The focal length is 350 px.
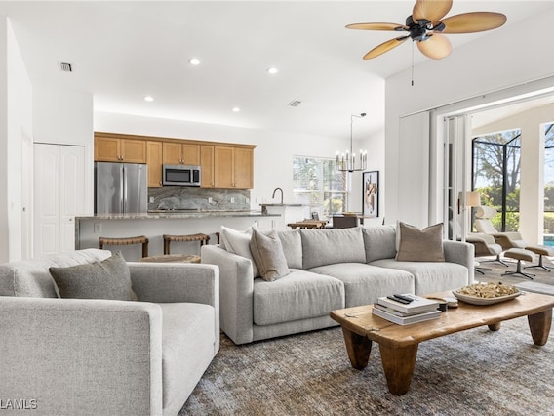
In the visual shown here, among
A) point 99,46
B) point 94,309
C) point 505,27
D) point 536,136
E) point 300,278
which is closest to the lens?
point 94,309

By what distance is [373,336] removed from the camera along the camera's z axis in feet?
6.03

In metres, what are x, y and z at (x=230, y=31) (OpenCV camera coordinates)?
(-0.55, -2.09, 4.15)

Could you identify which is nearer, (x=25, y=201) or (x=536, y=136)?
(x=25, y=201)

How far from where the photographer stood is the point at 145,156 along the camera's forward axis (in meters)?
6.70

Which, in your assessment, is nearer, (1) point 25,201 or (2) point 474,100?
(2) point 474,100

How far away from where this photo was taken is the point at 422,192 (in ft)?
15.9

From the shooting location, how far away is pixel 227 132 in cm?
778

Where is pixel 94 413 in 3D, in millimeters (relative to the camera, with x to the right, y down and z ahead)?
(-705, 792, 1359)

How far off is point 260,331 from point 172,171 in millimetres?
5023

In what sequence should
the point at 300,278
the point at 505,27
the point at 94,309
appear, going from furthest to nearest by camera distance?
the point at 505,27, the point at 300,278, the point at 94,309

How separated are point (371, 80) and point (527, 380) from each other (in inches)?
184

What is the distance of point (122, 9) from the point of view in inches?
147

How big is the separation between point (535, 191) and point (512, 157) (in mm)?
1191

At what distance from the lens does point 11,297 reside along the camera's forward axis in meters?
1.42

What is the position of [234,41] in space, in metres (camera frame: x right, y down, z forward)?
(-0.53, -2.10, 4.43)

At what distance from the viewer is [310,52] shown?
466 cm

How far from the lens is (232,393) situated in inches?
74.5

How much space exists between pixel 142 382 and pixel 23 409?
48 cm

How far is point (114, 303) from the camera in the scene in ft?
4.59

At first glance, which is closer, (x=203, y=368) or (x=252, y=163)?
(x=203, y=368)

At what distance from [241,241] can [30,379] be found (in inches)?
66.9

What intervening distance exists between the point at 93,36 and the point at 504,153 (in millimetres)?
8560
